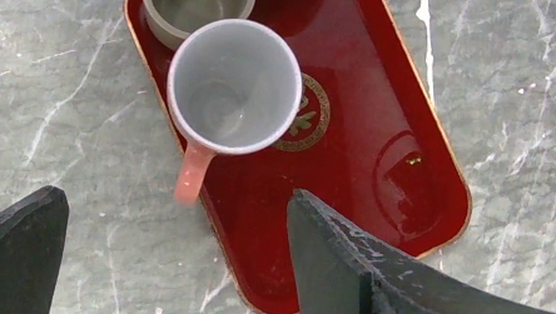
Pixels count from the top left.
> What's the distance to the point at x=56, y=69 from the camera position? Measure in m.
0.336m
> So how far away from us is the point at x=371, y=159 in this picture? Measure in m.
0.383m
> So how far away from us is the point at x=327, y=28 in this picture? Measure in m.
0.383m
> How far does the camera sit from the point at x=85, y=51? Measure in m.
0.342m
